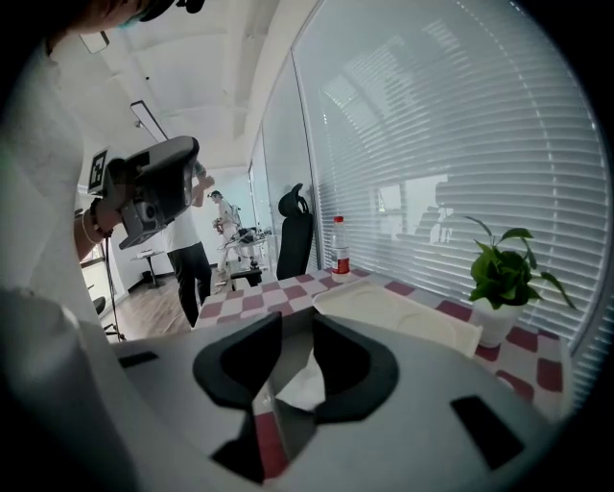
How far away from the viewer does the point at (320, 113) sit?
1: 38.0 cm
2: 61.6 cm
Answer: 2
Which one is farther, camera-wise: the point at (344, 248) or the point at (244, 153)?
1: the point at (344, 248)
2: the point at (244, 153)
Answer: 2
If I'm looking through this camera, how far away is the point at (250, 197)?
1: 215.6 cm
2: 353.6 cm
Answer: 2
